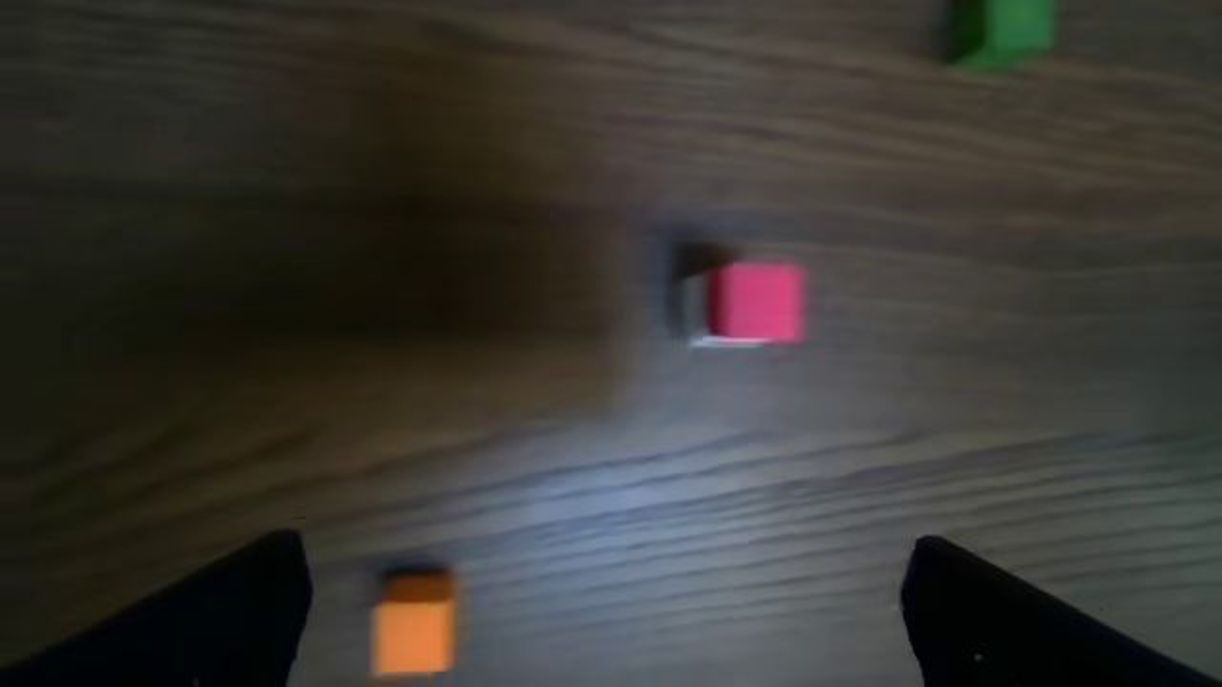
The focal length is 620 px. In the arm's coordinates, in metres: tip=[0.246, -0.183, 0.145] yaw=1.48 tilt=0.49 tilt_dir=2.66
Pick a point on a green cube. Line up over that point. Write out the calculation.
Green cube: pixel (1003, 29)
Going straight down, the gripper lands at: (545, 427)
Offset right in the picture ≈ 0.178 m
Offset up in the picture ≈ 0.161 m
Picture right, in the arm's axes = (cos(yaw), sin(yaw)) = (cos(1.48), sin(1.48)) = (0.091, 0.996)
Picture up, in the arm's axes = (-sin(yaw), cos(yaw)) = (-0.996, 0.091)
Move = offset right × picture right + offset up × picture up = 0.178 × (0.091, 0.996) + 0.161 × (-0.996, 0.091) = (-0.144, 0.192) m
Target = tip + move = (0.246, -0.183) + (-0.144, 0.192) = (0.102, 0.009) m
Distance to move = √((-0.144)² + 0.192²) = 0.240 m
Already lined up (within 0.02 m)? 0.240 ≥ 0.02, so no
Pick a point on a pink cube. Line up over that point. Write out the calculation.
Pink cube: pixel (758, 302)
Going straight down, the gripper lands at: (545, 427)
Offset right in the picture ≈ 0.071 m
Offset up in the picture ≈ 0.050 m
Picture right, in the arm's axes = (cos(yaw), sin(yaw)) = (cos(1.48), sin(1.48)) = (0.091, 0.996)
Picture up, in the arm's axes = (-sin(yaw), cos(yaw)) = (-0.996, 0.091)
Move = offset right × picture right + offset up × picture up = 0.071 × (0.091, 0.996) + 0.050 × (-0.996, 0.091) = (-0.043, 0.075) m
Target = tip + move = (0.246, -0.183) + (-0.043, 0.075) = (0.203, -0.108) m
Distance to move = √((-0.043)² + 0.075²) = 0.086 m
Already lined up (within 0.02 m)? 0.086 ≥ 0.02, so no
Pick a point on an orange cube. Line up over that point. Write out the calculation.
Orange cube: pixel (413, 621)
Going straight down, the gripper lands at: (545, 427)
Offset right in the picture ≈ -0.048 m
Offset up in the picture ≈ -0.067 m
Picture right, in the arm's axes = (cos(yaw), sin(yaw)) = (cos(1.48), sin(1.48)) = (0.091, 0.996)
Picture up, in the arm's axes = (-sin(yaw), cos(yaw)) = (-0.996, 0.091)
Move = offset right × picture right + offset up × picture up = -0.048 × (0.091, 0.996) + (-0.067) × (-0.996, 0.091) = (0.062, -0.054) m
Target = tip + move = (0.246, -0.183) + (0.062, -0.054) = (0.308, -0.237) m
Distance to move = √(0.062² + (-0.054)²) = 0.082 m
Already lined up (within 0.02 m)? 0.082 ≥ 0.02, so no
